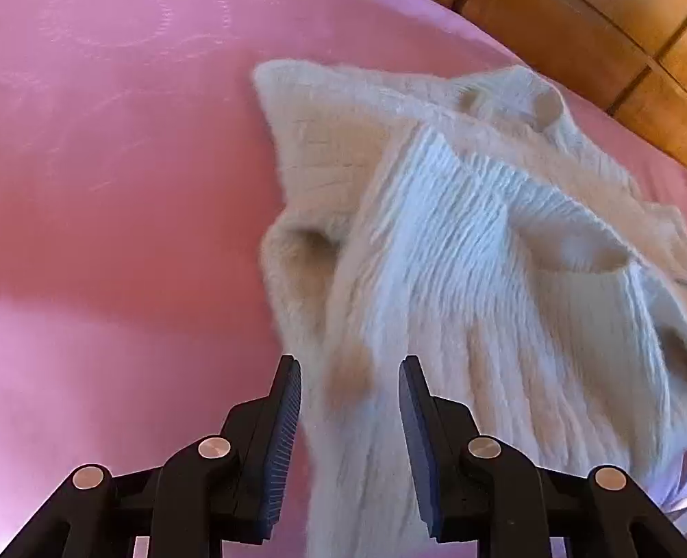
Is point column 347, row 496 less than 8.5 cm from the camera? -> no
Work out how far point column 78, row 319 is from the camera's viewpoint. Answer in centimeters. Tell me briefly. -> Relative to the camera, point column 78, row 319 sits at a depth of 13.8 cm.
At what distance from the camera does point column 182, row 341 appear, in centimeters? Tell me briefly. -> Point column 182, row 341 appears at a camera distance of 15.2 cm.
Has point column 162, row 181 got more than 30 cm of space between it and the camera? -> no
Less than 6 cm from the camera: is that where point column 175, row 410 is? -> no
